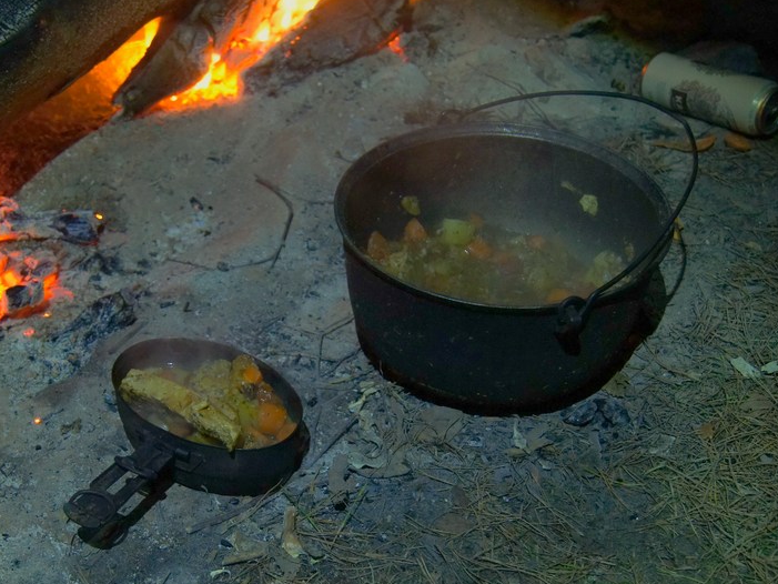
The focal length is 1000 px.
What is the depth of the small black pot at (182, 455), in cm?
82.5
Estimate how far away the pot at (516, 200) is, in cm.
93.9
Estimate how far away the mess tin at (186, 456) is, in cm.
82.5
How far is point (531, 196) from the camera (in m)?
0.87
